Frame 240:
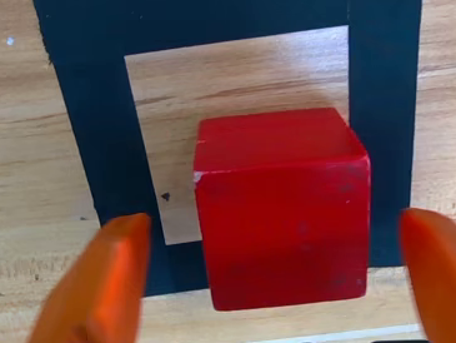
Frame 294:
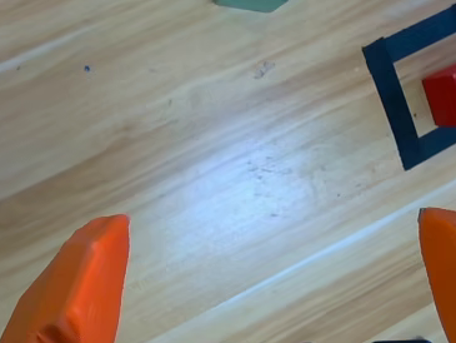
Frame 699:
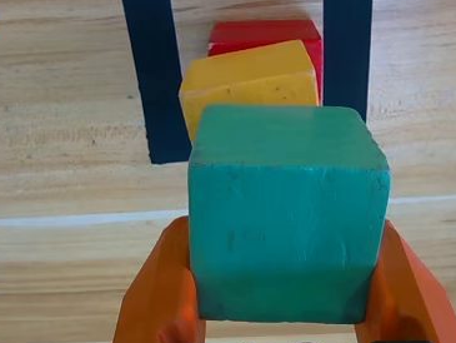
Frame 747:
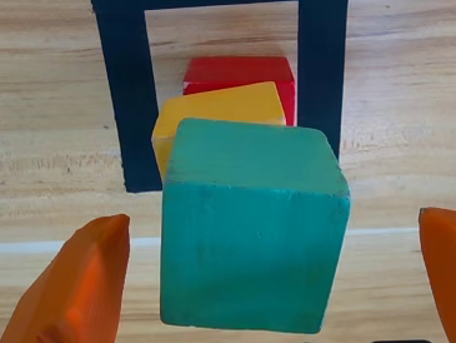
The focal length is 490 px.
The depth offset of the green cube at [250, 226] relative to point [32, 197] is -14.4cm.
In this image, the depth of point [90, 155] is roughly 23.3cm.
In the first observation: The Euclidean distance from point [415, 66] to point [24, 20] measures 10.9cm.
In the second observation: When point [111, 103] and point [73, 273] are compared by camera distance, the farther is point [111, 103].
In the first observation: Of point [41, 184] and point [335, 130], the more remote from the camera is point [41, 184].
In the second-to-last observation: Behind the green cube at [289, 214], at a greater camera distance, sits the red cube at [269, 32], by 9.0cm.
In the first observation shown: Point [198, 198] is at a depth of 11.2cm.
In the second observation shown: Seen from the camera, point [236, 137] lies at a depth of 36.1cm.
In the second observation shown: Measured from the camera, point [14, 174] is 33.2cm away.
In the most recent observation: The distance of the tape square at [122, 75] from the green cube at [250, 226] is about 13.7cm.
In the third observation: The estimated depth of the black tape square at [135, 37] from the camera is 21.4cm.
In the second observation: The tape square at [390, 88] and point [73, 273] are 32.9cm apart.
